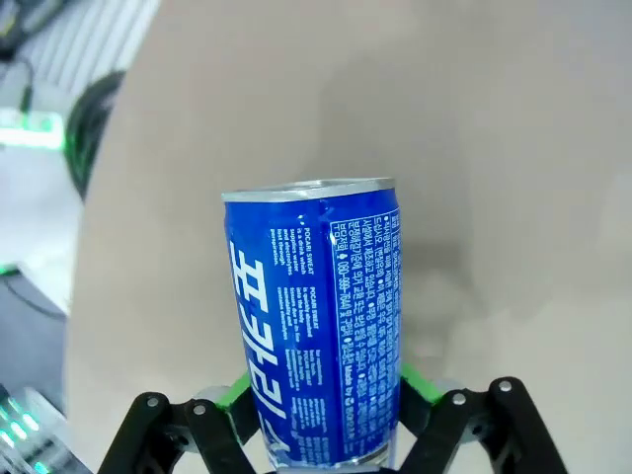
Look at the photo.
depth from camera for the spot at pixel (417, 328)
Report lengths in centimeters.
24.1cm
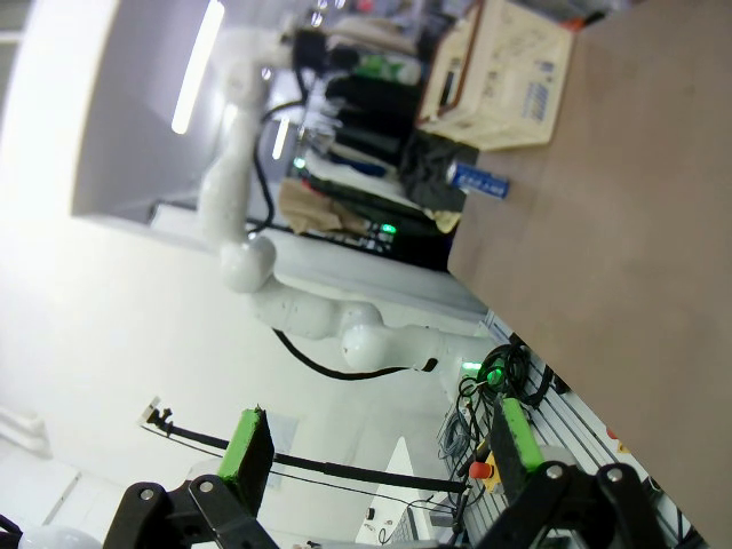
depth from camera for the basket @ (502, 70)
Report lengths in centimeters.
64.9cm
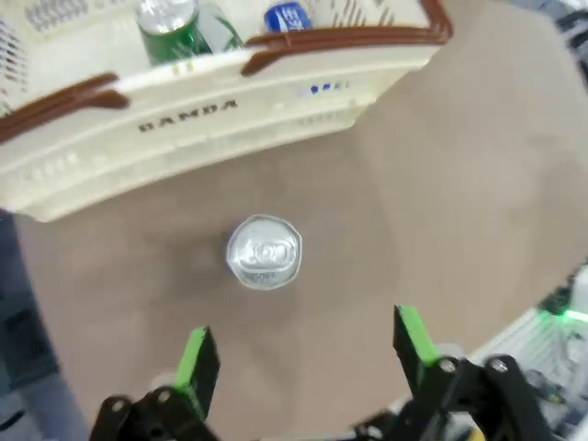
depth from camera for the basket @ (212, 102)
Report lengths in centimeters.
20.3cm
